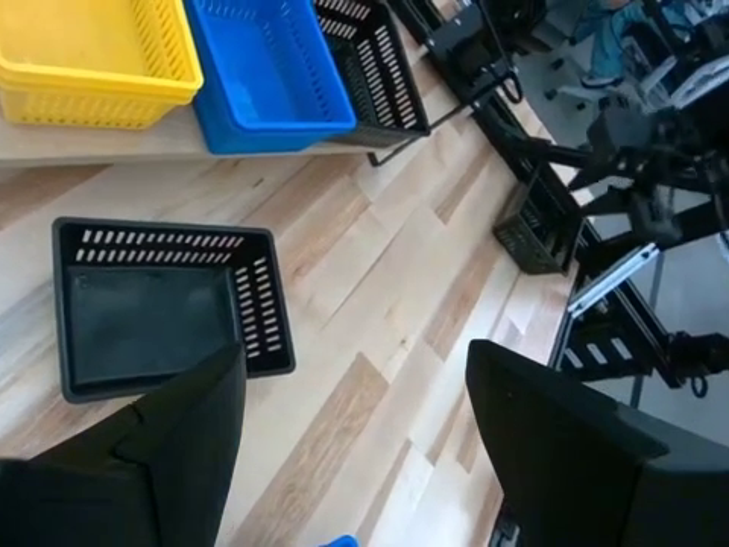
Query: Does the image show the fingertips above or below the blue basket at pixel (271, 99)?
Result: In the image, the fingertips are below the blue basket at pixel (271, 99).
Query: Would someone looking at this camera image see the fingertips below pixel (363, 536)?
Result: No.
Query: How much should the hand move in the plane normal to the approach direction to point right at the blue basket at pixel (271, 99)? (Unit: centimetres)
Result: Go 4.7 centimetres left and 5.6 centimetres up.
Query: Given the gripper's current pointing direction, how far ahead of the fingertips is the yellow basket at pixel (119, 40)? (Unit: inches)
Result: About 11.0 inches along the axis.
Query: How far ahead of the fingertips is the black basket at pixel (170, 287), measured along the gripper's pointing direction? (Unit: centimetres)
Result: I'd say 26.2 centimetres.
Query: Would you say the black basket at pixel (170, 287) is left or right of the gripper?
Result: Easy: left.
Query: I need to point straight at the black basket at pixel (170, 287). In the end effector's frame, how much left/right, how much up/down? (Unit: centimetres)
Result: Go 12.1 centimetres left and 8.3 centimetres down.
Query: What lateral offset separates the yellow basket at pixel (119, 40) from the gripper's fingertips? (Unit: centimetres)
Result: Around 14.5 centimetres left.
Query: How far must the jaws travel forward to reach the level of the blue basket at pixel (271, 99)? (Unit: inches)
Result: 14.2 inches or so.
